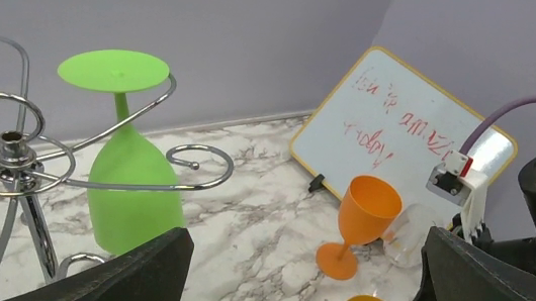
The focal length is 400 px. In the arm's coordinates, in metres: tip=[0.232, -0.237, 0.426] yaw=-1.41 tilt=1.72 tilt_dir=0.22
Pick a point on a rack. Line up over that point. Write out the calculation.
Rack: at (25, 179)
Spot straight below the gripper: below the image
Offset right in the image ≈ -0.151 m
Offset up in the image ≈ 0.079 m
Image right, in the arm's axes = (cos(yaw), sin(yaw)) = (cos(-1.41), sin(-1.41)) = (0.160, -0.987)
Image up, in the arm's axes = (-sin(yaw), cos(yaw)) = (0.987, 0.160)
Move = offset right · image right + offset up · image up = -0.151 · (0.160, -0.987) + 0.079 · (0.987, 0.160) = (0.054, 0.162) m
Target = tip + move = (0.232, -0.237) + (0.054, 0.162) = (0.286, -0.075) m
Length of the move = √(0.054² + 0.162²) = 0.171 m
Lined up already (within 0.02 m)? 0.171 ≥ 0.02, so no
